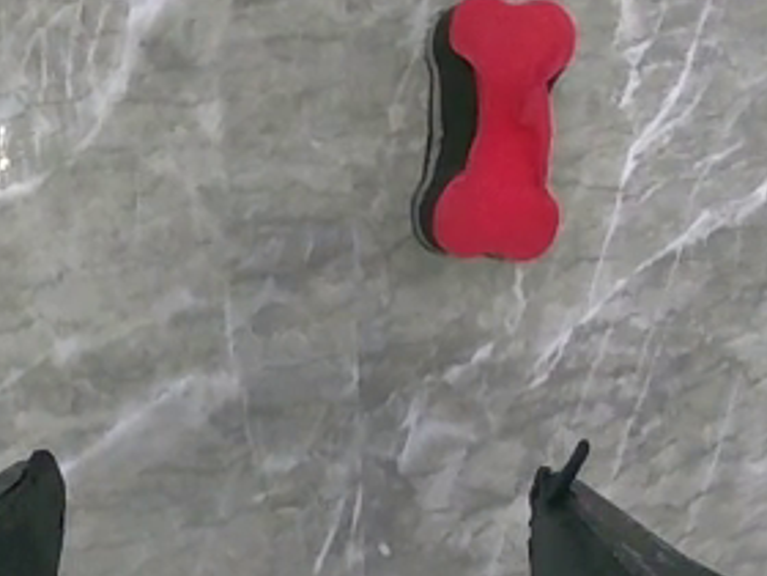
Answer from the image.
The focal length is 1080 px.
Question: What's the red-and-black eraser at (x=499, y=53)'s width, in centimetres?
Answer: 3.5

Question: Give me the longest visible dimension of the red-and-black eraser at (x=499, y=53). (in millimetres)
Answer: 70

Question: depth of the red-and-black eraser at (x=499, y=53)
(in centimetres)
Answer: 29.2

